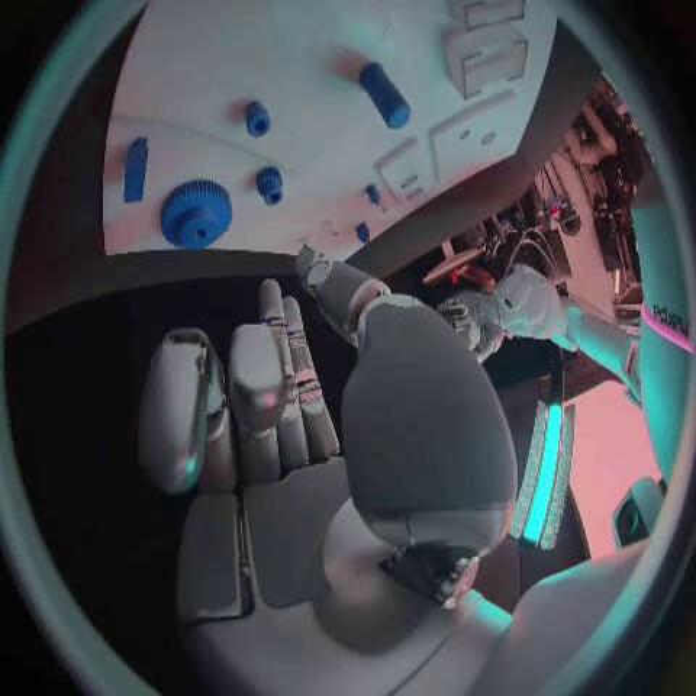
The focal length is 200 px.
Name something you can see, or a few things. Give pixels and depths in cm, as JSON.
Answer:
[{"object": "gear", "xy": [196, 213], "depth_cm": 10.8}]

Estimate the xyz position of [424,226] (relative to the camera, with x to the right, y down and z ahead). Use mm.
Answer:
(189, -223, 397)

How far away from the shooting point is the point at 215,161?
0.09 meters

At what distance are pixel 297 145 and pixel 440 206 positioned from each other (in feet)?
1.05

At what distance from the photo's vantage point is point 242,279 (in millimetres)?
272

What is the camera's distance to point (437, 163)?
0.19 metres

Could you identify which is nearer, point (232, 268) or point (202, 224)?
point (202, 224)

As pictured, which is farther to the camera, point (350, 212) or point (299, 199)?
point (350, 212)

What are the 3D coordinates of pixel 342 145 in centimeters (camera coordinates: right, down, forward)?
(0.1, -13.6, 13.1)

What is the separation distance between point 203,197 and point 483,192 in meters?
0.48

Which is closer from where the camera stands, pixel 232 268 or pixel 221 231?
pixel 221 231

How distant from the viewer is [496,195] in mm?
328

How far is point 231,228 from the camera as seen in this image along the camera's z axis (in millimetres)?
163

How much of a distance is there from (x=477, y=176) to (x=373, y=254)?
0.26 metres

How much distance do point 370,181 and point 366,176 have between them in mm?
14

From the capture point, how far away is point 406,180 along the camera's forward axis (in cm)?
20.1

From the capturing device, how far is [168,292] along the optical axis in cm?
18.2

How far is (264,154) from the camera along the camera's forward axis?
109 millimetres
